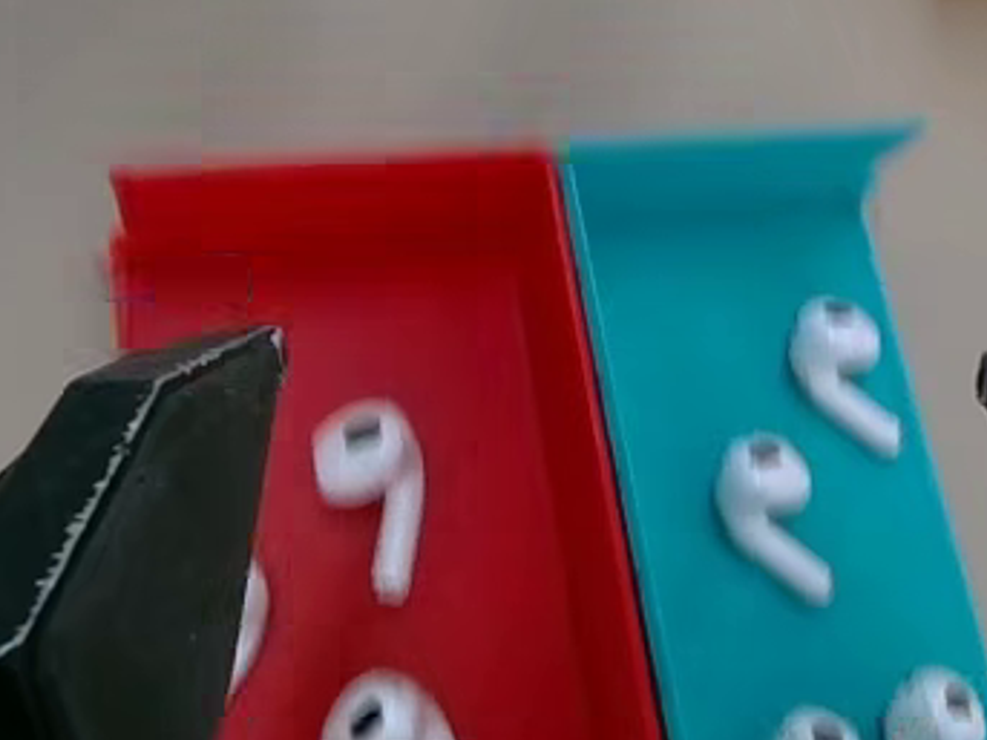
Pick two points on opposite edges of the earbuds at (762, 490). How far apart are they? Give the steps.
Actual size ≈ 2.7 cm
Edges: (751, 436), (782, 585)
Size in pixels = √((782 − 751)² + (585 − 436)²) = 152 px
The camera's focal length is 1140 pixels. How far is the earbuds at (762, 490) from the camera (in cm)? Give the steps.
Depth = focal length × actual size / size in pixels = 1140 × 2.7 / 152 = 20.2 cm
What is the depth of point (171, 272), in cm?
19.9
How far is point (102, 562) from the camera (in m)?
0.063
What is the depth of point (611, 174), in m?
0.212
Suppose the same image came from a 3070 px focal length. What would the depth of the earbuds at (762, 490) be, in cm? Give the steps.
Depth = focal length × actual size / size in pixels = 3070 × 2.7 / 152 = 54.5 cm
